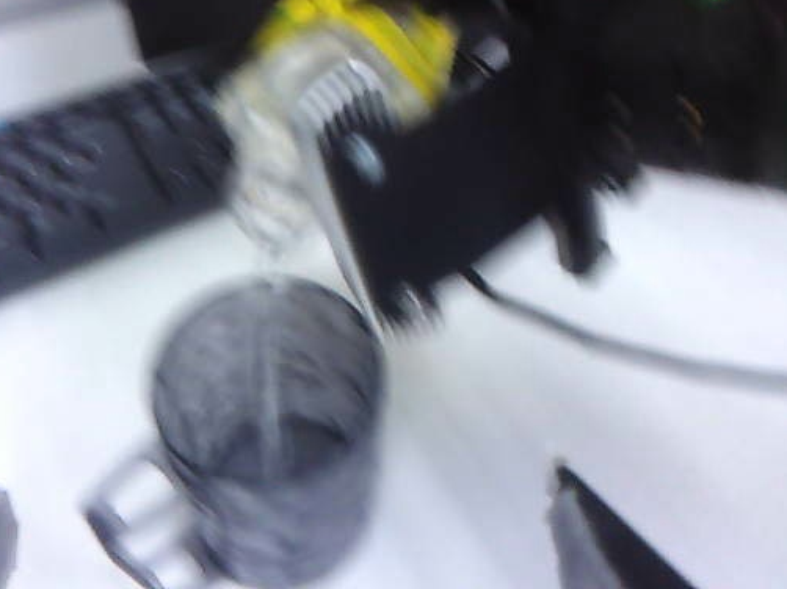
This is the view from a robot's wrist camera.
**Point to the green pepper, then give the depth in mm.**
not visible

